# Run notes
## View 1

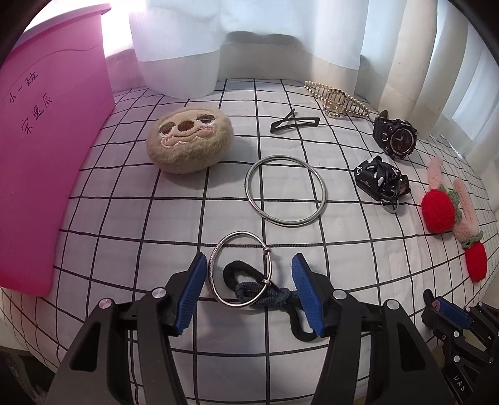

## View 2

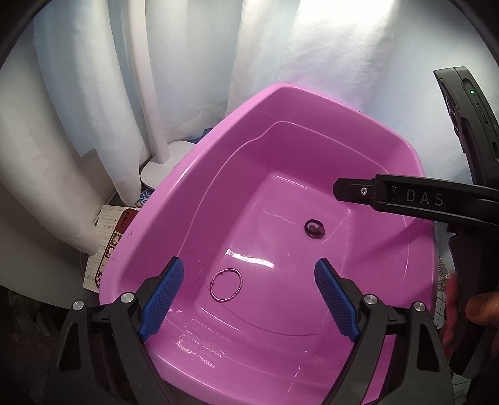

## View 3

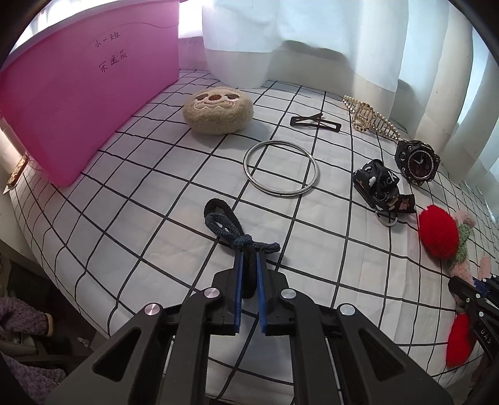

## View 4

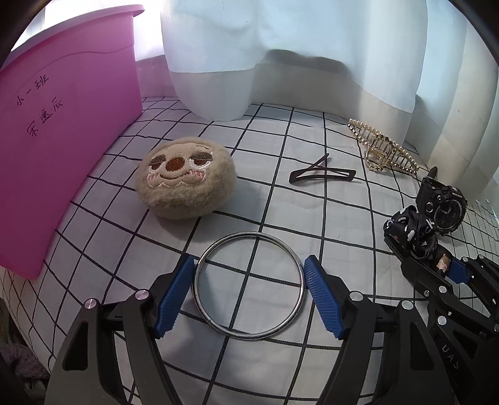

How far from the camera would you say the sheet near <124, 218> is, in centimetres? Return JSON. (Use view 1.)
{"estimate_cm": 13.8}
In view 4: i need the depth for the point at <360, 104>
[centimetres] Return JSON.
{"estimate_cm": 19.9}
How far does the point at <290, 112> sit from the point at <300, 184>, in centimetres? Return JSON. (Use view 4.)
{"estimate_cm": 13.9}
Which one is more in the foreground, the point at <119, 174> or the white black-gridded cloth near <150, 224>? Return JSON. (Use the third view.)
{"estimate": "white black-gridded cloth near <150, 224>"}
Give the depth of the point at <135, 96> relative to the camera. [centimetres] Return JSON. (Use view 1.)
{"estimate_cm": 24.1}
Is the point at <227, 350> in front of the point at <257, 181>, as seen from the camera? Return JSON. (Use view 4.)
{"estimate": true}
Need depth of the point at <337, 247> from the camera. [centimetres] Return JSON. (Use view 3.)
{"estimate_cm": 13.7}
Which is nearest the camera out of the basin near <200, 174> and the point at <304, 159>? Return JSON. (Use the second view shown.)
{"estimate": "basin near <200, 174>"}
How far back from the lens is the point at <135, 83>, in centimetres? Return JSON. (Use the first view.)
{"estimate_cm": 25.8}
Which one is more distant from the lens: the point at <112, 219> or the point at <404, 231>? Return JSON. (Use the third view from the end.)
{"estimate": "point at <112, 219>"}
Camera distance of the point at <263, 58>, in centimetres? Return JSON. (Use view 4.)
{"estimate_cm": 20.7}
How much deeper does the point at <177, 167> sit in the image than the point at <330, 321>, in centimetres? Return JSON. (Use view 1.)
{"estimate_cm": 7.8}
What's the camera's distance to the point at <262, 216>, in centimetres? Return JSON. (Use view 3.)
{"estimate_cm": 14.9}
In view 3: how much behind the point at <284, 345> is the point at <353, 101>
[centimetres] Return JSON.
{"estimate_cm": 14.3}
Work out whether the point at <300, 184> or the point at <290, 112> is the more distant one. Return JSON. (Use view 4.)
{"estimate": "point at <290, 112>"}
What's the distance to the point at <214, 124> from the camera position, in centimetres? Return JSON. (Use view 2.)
{"estimate_cm": 44.5}
